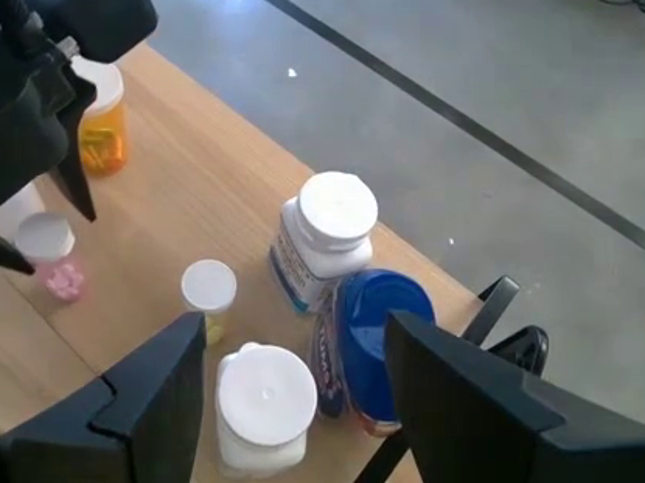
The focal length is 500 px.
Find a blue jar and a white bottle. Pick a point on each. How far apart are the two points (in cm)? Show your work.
Blue jar: pixel (378, 291), depth ≈ 21.5 cm
White bottle: pixel (324, 249), depth ≈ 24.3 cm
Gap across the image ≈ 2.6 cm
Depth gap = 24.3 - 21.5 = 2.8 cm
Straight-line distance = √(gap across the image² + depth gap²) = √(2.6² + 2.8²) = 3.8 cm
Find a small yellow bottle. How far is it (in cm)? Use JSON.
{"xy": [101, 125], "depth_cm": 29.9}
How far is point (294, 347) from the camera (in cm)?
29.1
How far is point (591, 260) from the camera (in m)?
1.588
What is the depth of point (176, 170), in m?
0.350
